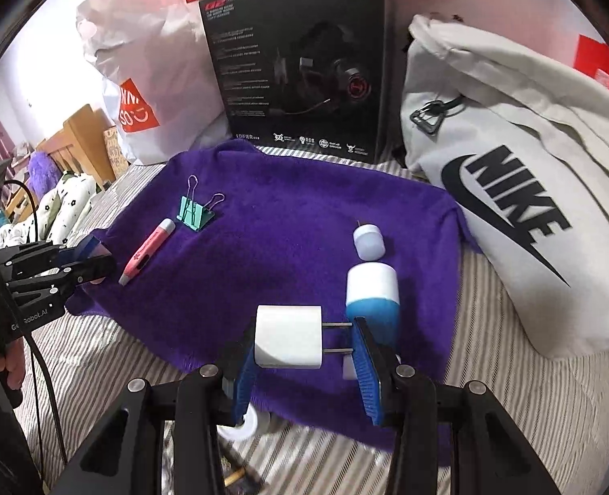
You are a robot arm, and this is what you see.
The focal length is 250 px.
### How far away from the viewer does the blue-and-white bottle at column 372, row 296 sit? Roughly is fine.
15 centimeters.

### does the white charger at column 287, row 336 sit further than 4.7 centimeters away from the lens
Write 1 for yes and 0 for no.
1

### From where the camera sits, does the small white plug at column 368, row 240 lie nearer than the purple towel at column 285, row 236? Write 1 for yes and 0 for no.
1

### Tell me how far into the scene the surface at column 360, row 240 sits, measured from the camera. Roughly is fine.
19 centimeters.

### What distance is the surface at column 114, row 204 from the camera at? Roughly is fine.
31 centimeters.

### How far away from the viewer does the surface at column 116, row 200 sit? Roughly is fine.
32 centimeters.

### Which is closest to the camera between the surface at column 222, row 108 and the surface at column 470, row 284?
The surface at column 470, row 284.

